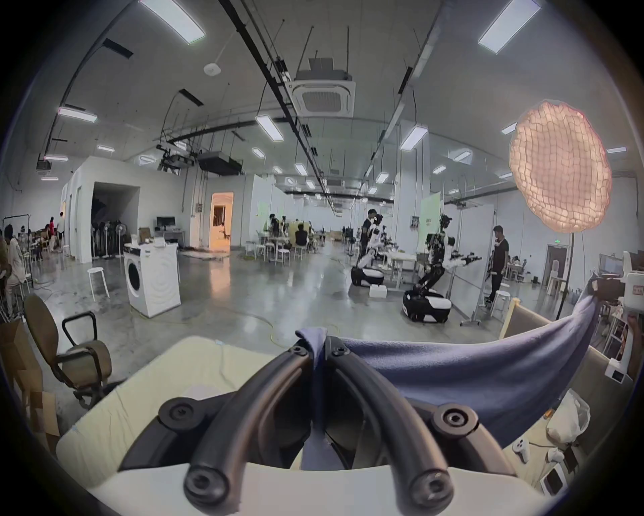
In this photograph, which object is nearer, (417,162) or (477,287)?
(477,287)

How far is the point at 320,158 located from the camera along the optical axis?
25.596 ft

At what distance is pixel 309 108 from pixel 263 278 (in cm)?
342.8

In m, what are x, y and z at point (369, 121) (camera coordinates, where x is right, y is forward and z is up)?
(1.623, 5.355, 4.772)

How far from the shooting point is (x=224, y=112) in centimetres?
468.6

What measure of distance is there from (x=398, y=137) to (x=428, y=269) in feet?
18.20

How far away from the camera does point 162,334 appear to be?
1.37m

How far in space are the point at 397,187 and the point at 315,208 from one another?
3228mm

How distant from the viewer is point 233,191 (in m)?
6.45

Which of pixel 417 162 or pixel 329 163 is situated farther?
pixel 329 163

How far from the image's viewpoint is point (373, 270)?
394.7cm

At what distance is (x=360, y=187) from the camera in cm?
745.6

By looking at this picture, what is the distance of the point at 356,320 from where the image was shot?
2.40 m

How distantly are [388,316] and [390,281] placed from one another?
1870 millimetres

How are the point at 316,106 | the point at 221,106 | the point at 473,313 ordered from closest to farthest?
the point at 473,313
the point at 316,106
the point at 221,106

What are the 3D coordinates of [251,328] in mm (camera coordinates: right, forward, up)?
(-786, 1917, -771)

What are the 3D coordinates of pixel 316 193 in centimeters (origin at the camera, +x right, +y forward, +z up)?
(-23.0, 717.2, 256.4)

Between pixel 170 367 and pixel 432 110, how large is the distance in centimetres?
723.2

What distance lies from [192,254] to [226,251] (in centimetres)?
131.1

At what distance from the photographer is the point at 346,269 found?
215.80 inches

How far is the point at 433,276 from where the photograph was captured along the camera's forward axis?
2.39 meters

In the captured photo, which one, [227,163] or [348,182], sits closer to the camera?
[227,163]

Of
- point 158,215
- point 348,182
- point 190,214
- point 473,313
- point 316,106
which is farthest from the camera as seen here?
point 348,182
